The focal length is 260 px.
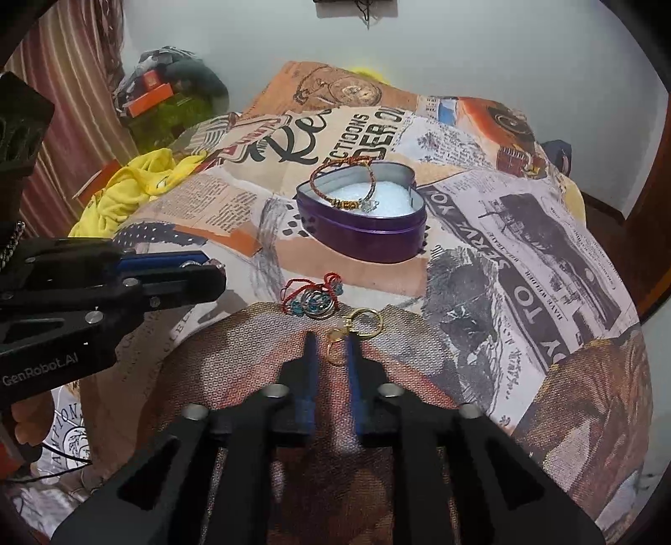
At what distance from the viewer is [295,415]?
0.07 m

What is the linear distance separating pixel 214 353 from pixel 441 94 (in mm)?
1513

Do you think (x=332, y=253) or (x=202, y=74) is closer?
(x=332, y=253)

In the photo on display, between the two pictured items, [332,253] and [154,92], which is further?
[154,92]

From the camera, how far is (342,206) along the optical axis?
7.27 inches

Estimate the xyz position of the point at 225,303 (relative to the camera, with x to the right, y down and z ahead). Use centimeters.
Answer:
(-6.1, 1.6, 14.6)

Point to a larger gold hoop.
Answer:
(367,316)

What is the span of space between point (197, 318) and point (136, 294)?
0.06 meters

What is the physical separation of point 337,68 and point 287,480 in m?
0.81

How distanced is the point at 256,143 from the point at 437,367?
1.052 feet

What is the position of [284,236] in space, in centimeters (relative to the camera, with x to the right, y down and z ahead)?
(-3.4, -3.3, 20.6)

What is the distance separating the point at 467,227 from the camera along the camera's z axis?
18.8 centimetres

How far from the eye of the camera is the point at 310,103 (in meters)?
0.48

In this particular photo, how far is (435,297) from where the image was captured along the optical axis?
0.15 metres

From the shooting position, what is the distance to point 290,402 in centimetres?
7.8

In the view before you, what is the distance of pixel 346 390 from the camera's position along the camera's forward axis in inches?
4.77

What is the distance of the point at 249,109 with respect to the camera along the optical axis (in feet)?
1.73

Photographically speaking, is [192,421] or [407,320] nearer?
[192,421]
